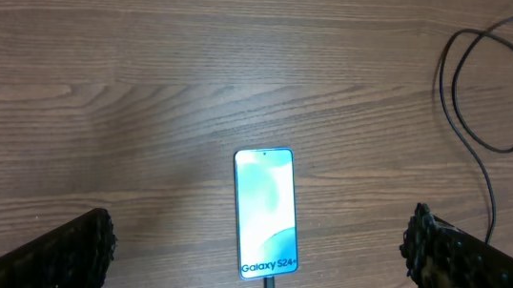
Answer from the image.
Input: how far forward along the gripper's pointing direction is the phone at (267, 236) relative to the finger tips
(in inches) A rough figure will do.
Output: 8in
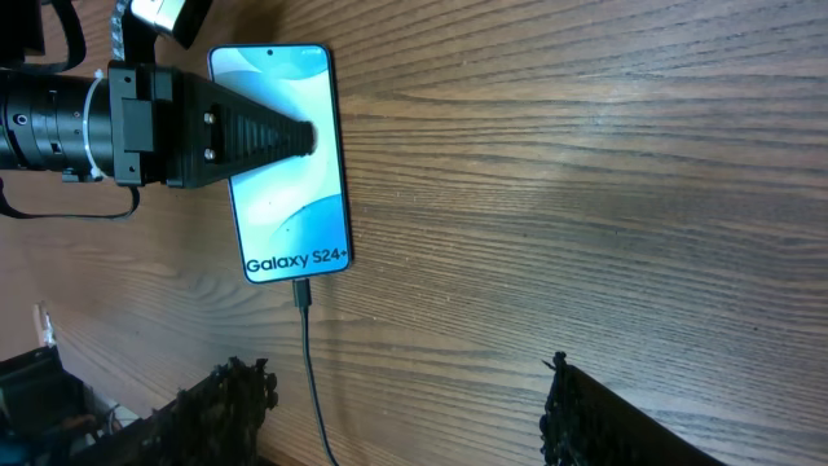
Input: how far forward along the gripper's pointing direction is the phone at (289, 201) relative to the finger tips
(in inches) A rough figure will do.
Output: 8in
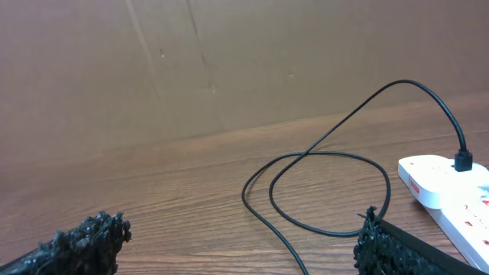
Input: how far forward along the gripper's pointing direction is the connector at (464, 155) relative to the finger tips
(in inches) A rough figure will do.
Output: 6in
